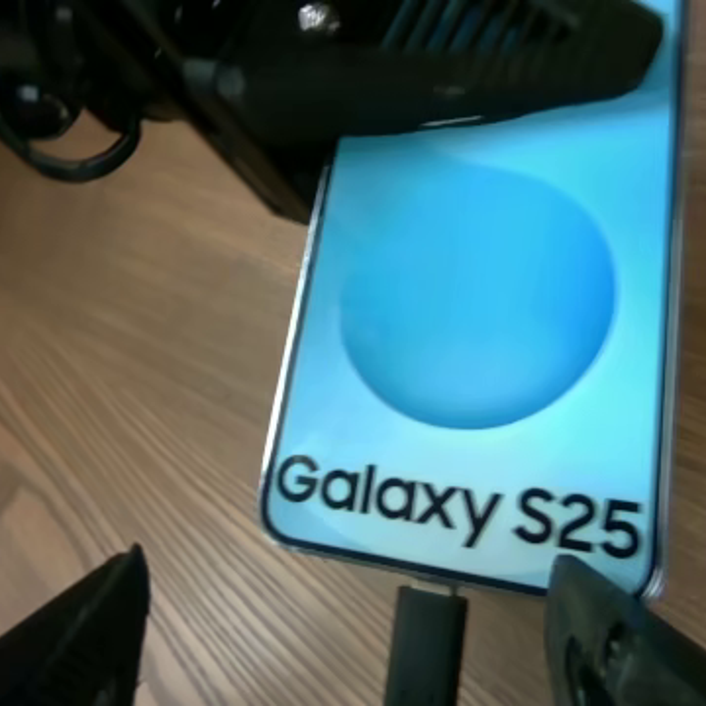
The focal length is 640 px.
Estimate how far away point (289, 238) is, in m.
0.40
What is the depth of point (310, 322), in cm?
12.5
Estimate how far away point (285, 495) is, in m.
0.12
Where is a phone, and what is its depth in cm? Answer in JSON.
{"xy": [469, 452], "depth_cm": 10.6}
